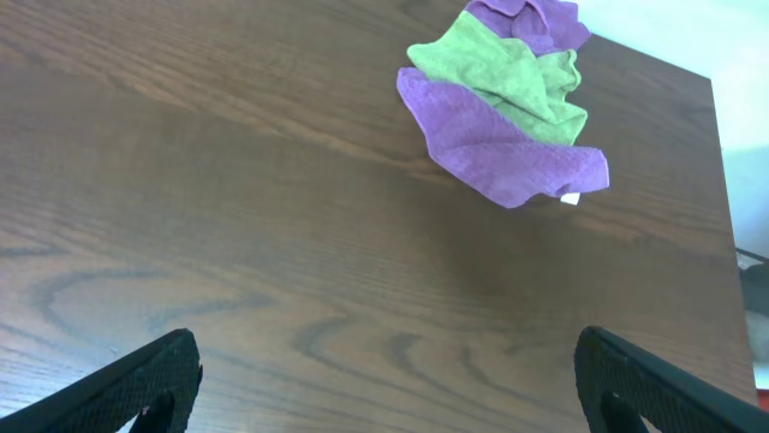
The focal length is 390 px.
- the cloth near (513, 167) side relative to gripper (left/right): right
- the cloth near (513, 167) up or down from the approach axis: down
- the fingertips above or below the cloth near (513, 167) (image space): below
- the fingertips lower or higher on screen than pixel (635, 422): higher
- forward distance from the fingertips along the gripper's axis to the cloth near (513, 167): 0.353 metres
